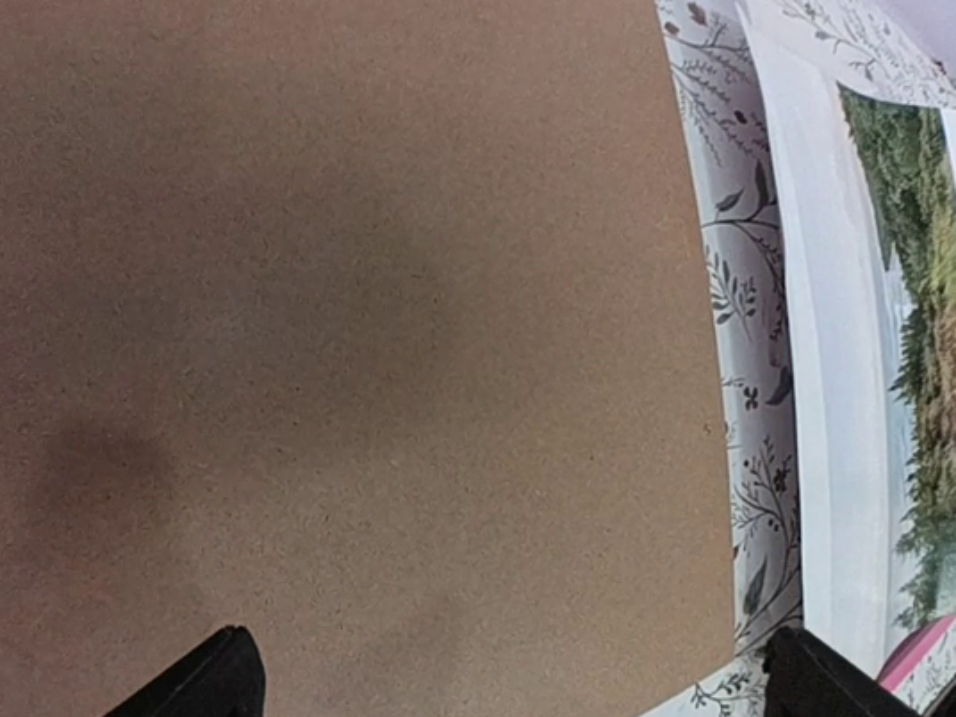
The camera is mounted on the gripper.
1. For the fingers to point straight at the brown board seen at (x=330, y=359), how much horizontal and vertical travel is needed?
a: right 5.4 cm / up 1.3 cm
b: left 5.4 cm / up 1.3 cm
b: left 5.4 cm / up 1.3 cm
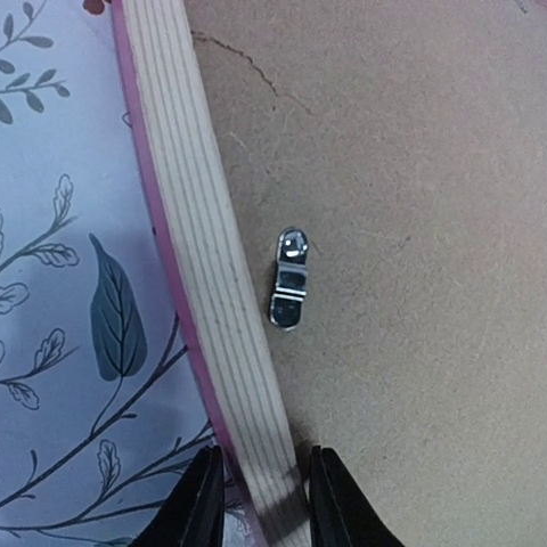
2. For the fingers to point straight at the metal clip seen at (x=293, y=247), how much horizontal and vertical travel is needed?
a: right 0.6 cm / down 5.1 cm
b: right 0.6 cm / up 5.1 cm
b: right 0.6 cm / up 5.1 cm
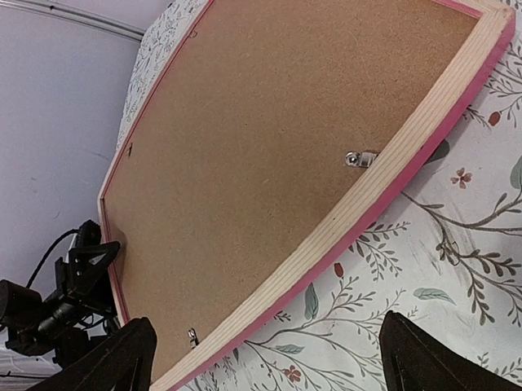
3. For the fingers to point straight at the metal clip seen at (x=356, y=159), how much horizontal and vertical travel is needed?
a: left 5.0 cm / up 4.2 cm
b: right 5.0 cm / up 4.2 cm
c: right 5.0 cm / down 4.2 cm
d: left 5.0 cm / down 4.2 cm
b: right 5.0 cm / up 4.2 cm
